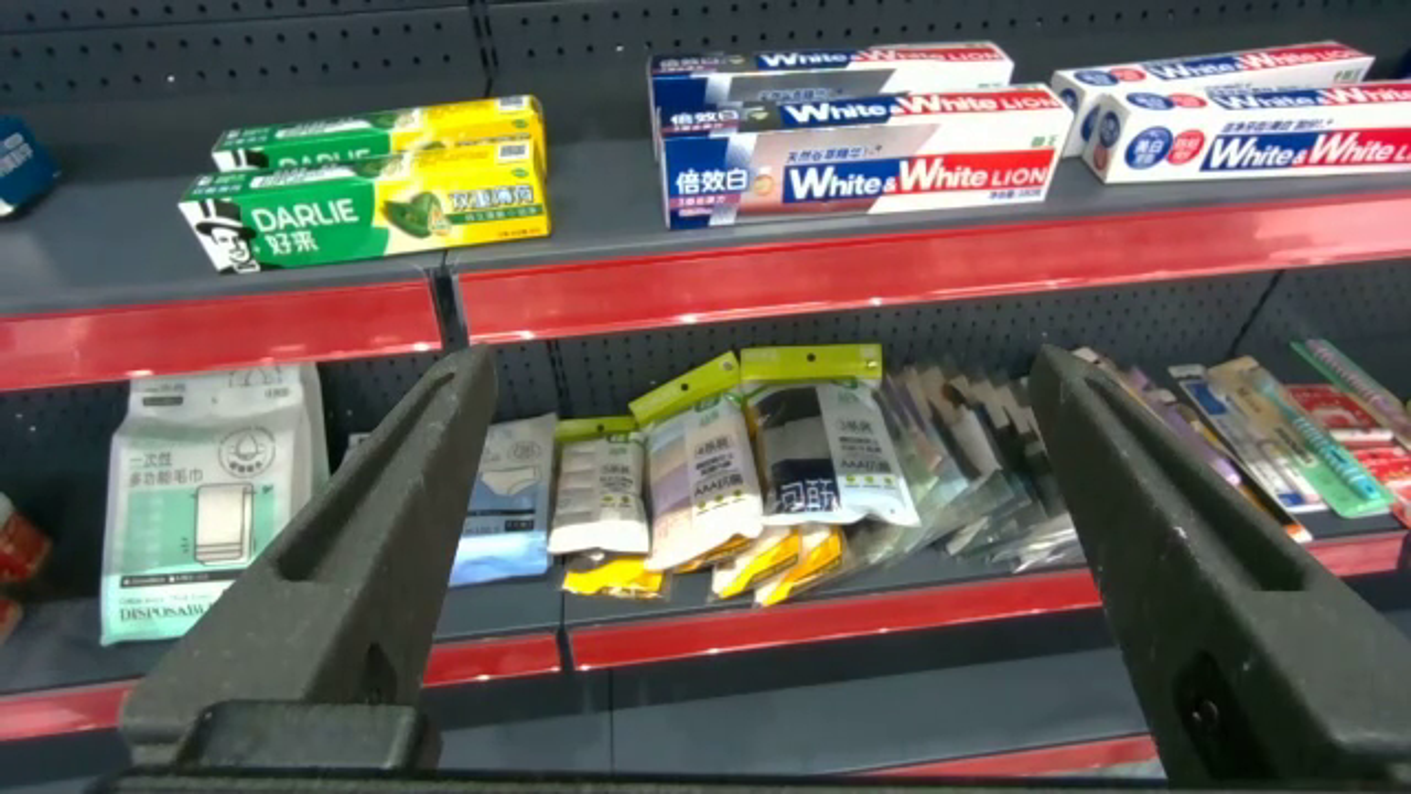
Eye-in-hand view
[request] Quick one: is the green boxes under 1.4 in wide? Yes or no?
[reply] No
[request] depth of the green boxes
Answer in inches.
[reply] 15.2 in
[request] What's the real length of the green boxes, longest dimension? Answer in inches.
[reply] 7.3 in
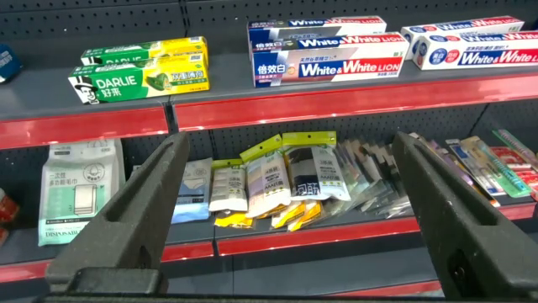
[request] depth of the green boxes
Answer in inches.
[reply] 15.3 in
